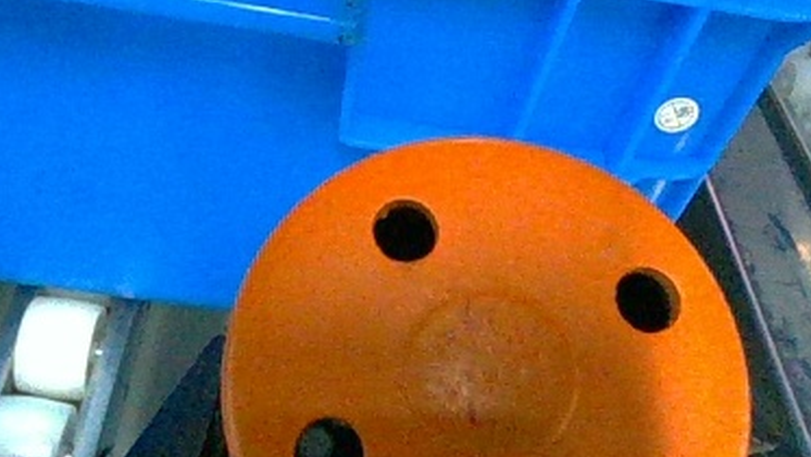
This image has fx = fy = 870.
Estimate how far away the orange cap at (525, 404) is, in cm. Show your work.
Actual span ≈ 4.5 cm
Edges: (220, 404), (751, 404)
Span in the image = 751 - 220 = 531 px
Distance from the camera = focal length * actual span / span in the image = 870 * 4.5 / 531 = 7.4 cm
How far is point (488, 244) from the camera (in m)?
0.075
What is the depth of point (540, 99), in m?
0.186
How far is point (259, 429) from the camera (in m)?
0.072
